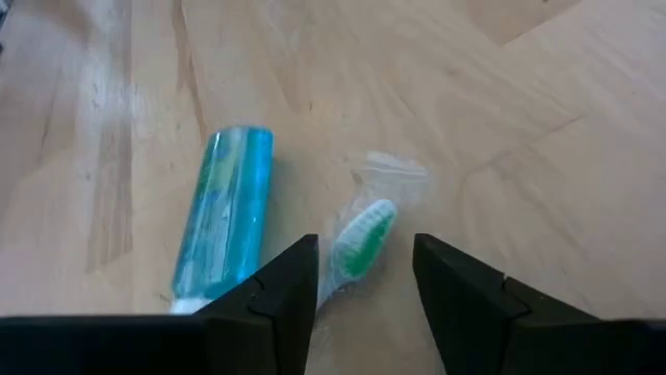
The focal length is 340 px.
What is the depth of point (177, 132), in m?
0.178
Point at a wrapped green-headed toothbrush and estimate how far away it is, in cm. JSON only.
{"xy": [362, 240], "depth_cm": 10.9}
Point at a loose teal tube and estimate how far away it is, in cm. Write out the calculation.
Position in the image: (225, 213)
Opposite edges: (190, 212), (263, 230)
Size in the image = √((263 − 190)² + (230 − 212)²) = 75 px
Physical size ≈ 2.8 cm
Distance from the camera = focal length × physical size ÷ size in the image = 340 × 2.8 ÷ 75 = 12.7 cm
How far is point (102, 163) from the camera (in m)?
0.189
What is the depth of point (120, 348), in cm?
3.6
